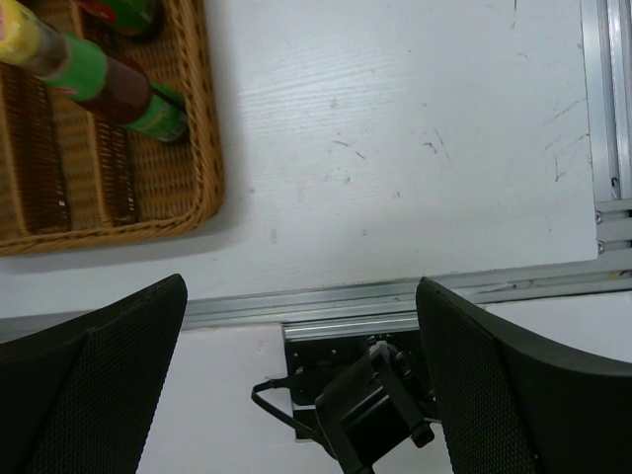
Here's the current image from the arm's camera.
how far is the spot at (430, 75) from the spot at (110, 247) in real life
Just about 37.6 centimeters.
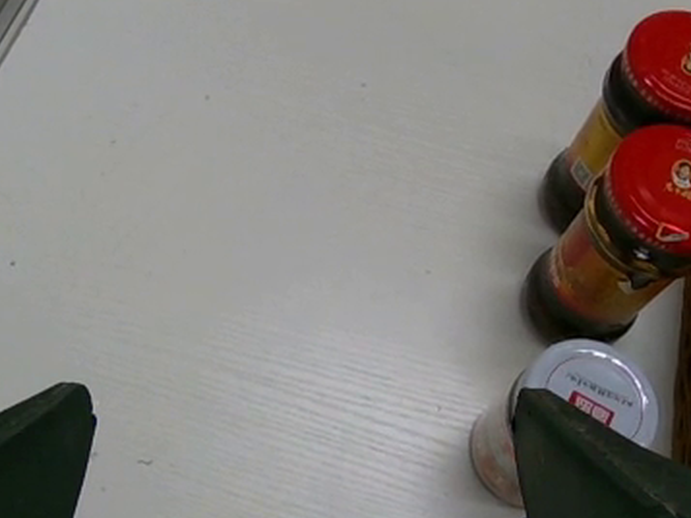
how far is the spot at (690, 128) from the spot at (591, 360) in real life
Just about 11.7 centimeters.
